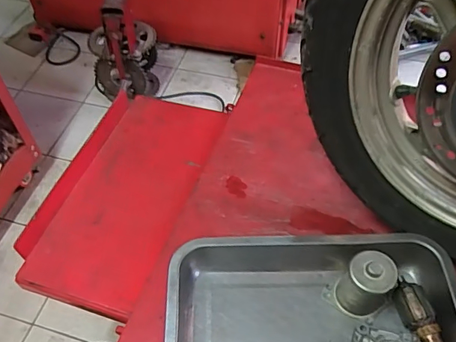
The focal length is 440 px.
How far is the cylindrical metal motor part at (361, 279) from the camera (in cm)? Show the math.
Endpoints: (386, 254), (346, 313)
True span ≈ 7.8 cm
Apparent span = √((386 − 346)² + (313 − 254)²) = 71 px
Depth = focal length × true span ÷ apparent span = 440 × 7.8 ÷ 71 = 48.3 cm
